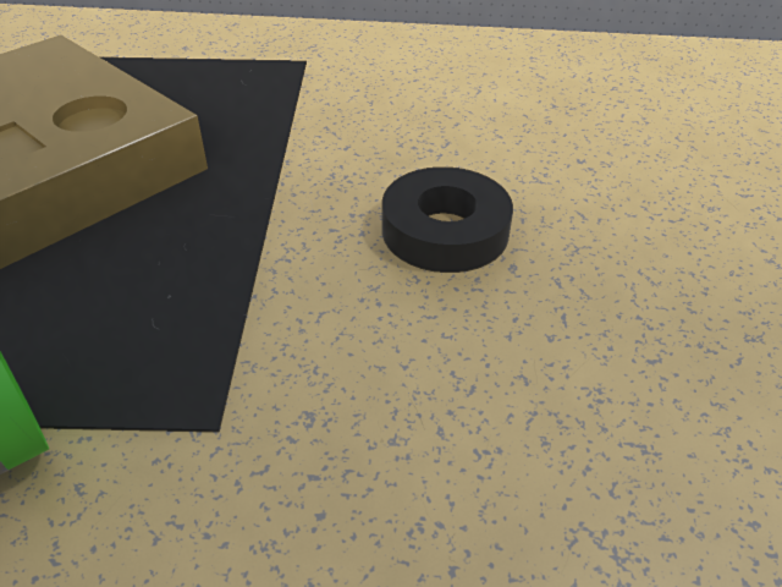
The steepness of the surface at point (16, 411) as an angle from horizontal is 69°.
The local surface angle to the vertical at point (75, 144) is 90°.
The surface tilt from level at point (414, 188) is 1°.
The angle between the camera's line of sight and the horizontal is 43°.
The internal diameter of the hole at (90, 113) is 4 cm.
